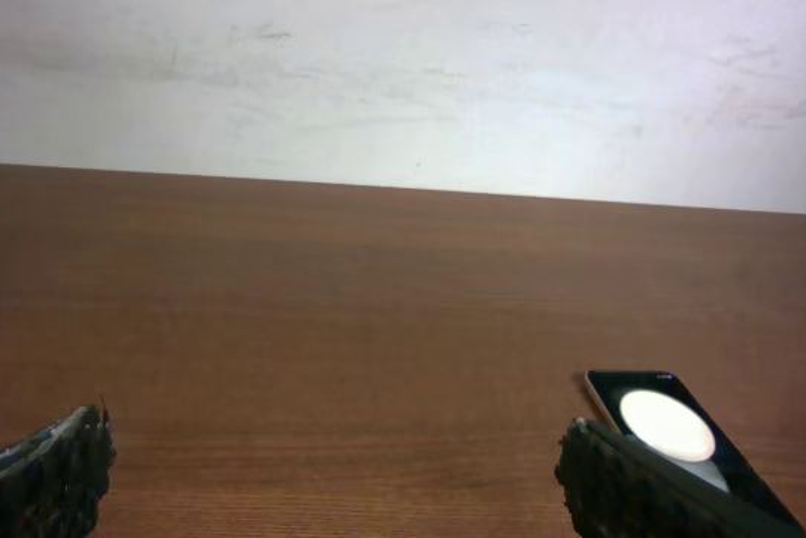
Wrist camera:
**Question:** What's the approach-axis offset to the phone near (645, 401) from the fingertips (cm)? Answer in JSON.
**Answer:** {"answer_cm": 18.9}

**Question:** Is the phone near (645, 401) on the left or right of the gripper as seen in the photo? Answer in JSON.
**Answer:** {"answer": "right"}

